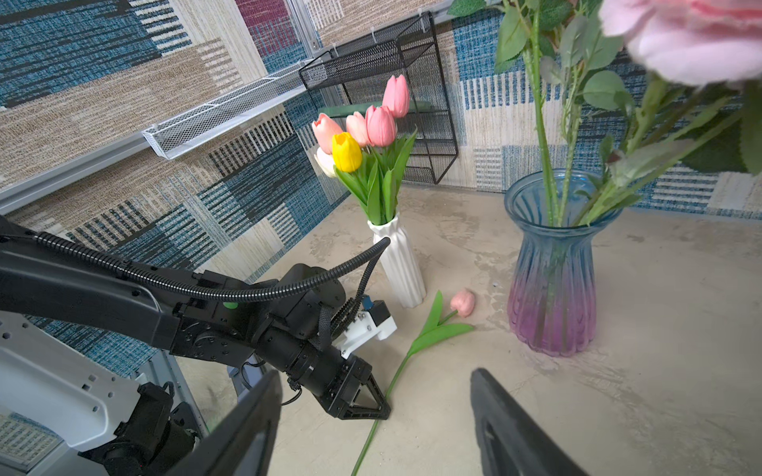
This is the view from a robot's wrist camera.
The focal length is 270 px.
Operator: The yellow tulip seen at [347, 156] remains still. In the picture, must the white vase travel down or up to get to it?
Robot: up
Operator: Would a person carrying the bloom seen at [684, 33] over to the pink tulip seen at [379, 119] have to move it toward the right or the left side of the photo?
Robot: left
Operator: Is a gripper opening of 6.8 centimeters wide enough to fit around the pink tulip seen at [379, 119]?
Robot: yes
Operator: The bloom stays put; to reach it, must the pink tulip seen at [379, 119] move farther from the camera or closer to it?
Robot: closer
